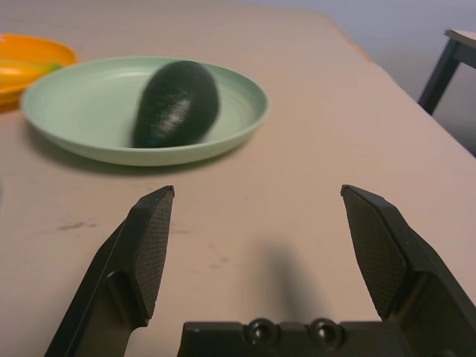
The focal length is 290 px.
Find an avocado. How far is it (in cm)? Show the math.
Location: (176, 103)
Edges: (139, 104), (219, 104)
Size in pixels = 219 − 139 = 80 px
Actual size ≈ 5.8 cm
Distance = focal length × actual size ÷ size in pixels = 290 × 5.8 ÷ 80 = 21.0 cm
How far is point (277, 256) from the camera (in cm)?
17.1
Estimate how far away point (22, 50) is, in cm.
32.0
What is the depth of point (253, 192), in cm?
21.2
